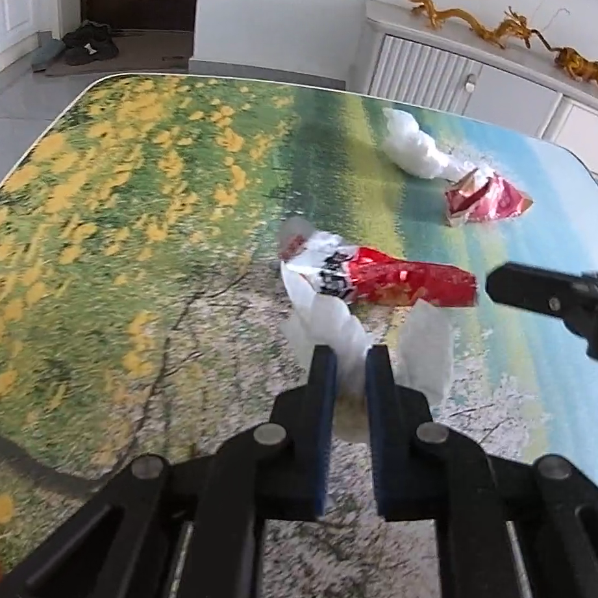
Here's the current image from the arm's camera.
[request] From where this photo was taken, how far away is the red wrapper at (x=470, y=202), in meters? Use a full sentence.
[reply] Looking through the camera, the red wrapper at (x=470, y=202) is about 0.27 m away.
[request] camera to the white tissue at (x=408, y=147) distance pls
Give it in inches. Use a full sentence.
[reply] The range from the camera to the white tissue at (x=408, y=147) is 12 in.
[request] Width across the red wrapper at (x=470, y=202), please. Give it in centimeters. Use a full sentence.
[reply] Measured across, the red wrapper at (x=470, y=202) comes to 3 cm.
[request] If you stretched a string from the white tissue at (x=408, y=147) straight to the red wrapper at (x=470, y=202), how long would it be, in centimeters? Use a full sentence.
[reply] The real-world distance between the white tissue at (x=408, y=147) and the red wrapper at (x=470, y=202) is approximately 7 cm.
